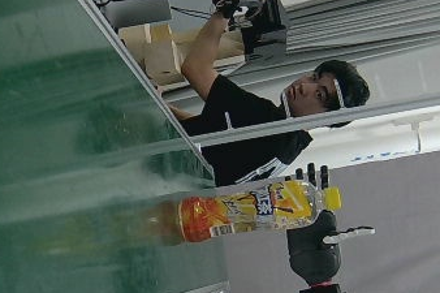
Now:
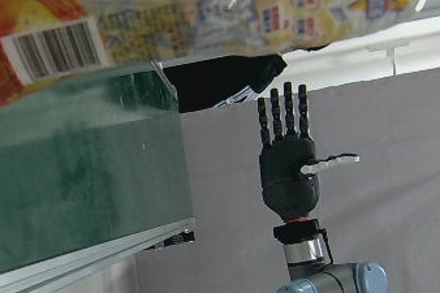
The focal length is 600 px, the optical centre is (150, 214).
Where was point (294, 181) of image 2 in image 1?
[318, 250]
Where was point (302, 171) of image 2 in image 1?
[325, 241]
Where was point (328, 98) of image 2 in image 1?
[349, 176]
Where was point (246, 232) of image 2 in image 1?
out of view
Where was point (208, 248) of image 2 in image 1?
out of view
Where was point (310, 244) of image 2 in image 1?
out of view
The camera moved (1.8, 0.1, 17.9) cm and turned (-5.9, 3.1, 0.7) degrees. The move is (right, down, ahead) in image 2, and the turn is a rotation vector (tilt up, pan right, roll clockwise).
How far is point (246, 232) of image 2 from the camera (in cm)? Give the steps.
Match in image 1: out of view, so can't triangulate
Depth ≈ 154.2 cm
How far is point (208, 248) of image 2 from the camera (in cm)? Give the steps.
Match in image 1: out of view, so can't triangulate
Depth ≈ 155.5 cm
